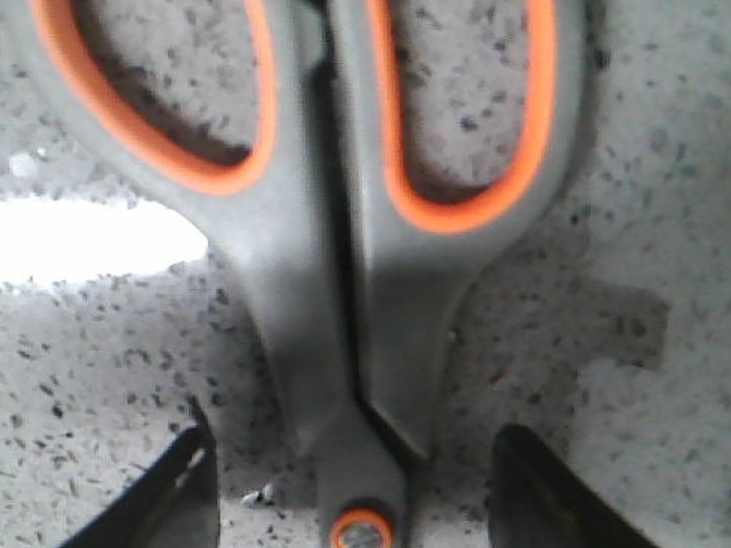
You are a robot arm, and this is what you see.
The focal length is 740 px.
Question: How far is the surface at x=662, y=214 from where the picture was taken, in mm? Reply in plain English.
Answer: In this image, the depth of the surface at x=662, y=214 is roughly 117 millimeters.

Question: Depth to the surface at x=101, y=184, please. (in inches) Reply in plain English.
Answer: Along the camera's viewing axis, the surface at x=101, y=184 is 4.6 inches out.

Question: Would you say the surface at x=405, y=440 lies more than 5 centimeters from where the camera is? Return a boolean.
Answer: True

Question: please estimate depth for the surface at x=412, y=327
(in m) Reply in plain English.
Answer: In camera coordinates, the surface at x=412, y=327 has a depth of 0.113 meters.

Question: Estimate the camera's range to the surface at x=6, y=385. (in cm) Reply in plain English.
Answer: The range from the camera to the surface at x=6, y=385 is 12.7 centimeters.

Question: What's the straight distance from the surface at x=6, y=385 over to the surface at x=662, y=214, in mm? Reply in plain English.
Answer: The real-world distance between the surface at x=6, y=385 and the surface at x=662, y=214 is approximately 113 millimeters.

